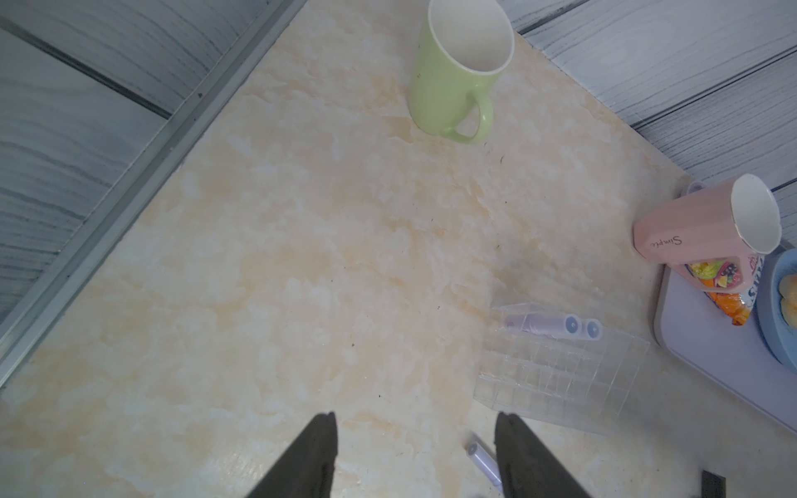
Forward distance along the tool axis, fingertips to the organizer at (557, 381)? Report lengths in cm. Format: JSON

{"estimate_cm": 16.8}

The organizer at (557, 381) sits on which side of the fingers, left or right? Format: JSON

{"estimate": "right"}

